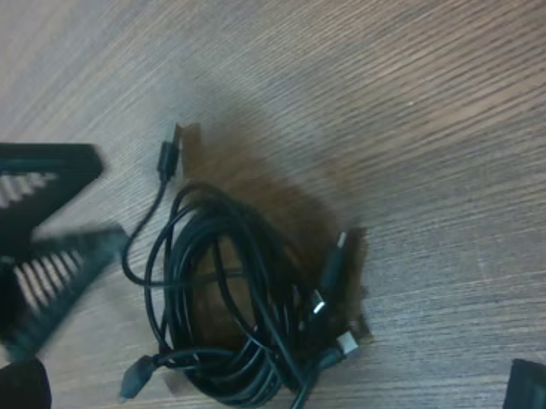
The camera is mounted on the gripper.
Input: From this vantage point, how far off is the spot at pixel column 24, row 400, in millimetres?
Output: 86 mm.
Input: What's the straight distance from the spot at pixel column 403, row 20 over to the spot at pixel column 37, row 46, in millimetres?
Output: 327 mm.
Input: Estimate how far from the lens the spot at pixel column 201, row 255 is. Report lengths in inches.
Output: 9.7 in.
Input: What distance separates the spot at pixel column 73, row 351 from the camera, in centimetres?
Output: 34.6 cm.
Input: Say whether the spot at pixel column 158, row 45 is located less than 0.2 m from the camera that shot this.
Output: No.
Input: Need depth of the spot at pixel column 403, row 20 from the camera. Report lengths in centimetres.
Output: 18.8 cm.
